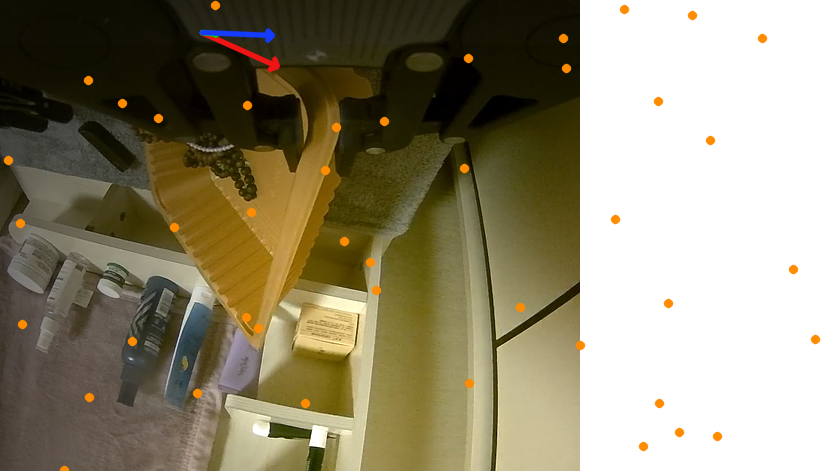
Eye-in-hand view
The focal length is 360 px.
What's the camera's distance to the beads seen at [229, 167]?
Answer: Around 31.9 cm.
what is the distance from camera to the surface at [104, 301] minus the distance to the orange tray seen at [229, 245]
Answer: Around 7.6 cm.
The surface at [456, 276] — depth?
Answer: Around 50.2 cm.
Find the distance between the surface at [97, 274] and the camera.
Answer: Around 43.8 cm.
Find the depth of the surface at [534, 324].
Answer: Around 31.3 cm.
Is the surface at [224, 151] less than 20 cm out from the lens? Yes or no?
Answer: No.
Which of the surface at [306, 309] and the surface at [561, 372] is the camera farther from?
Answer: The surface at [306, 309].
